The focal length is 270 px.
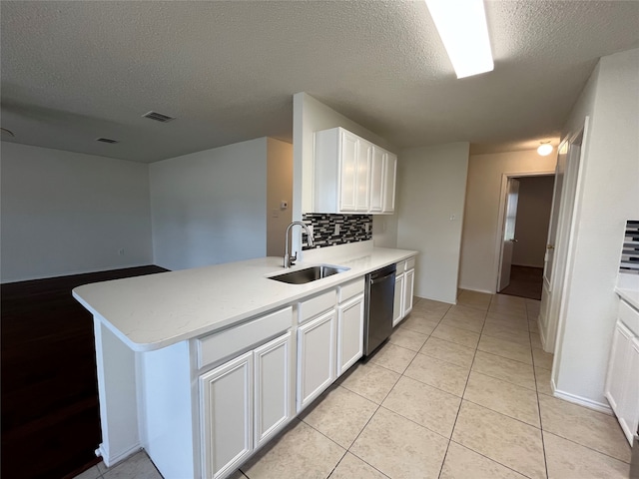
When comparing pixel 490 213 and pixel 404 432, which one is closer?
pixel 404 432

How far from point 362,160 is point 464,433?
2323 millimetres

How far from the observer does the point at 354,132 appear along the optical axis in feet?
10.2

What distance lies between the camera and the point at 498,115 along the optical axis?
275cm

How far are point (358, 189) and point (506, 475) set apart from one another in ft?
7.40

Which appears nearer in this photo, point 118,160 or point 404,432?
point 404,432

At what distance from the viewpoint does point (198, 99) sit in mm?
2527

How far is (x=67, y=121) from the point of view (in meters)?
3.27

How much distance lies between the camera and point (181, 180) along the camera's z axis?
543 cm

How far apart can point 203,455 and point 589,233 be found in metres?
2.65

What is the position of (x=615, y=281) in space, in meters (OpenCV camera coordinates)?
(1.98, 0.28, 1.77)

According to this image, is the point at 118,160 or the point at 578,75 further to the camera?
the point at 118,160

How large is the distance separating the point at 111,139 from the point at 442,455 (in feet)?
18.0

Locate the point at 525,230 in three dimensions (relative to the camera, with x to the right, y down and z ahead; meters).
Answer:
(5.39, -0.25, 6.93)

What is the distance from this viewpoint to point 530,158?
4.14 m

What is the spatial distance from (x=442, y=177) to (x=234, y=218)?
3375 mm

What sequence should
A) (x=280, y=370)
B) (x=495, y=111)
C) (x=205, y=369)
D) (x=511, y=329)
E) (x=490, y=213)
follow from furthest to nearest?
1. (x=490, y=213)
2. (x=511, y=329)
3. (x=495, y=111)
4. (x=280, y=370)
5. (x=205, y=369)

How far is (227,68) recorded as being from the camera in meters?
1.95

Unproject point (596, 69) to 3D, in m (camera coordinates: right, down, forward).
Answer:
(1.87, -1.15, 1.79)

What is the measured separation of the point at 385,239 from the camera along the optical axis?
4.17 metres

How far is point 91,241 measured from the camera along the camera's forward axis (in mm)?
5457

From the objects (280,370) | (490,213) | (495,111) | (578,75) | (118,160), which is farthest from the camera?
(118,160)

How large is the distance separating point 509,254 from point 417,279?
202 cm
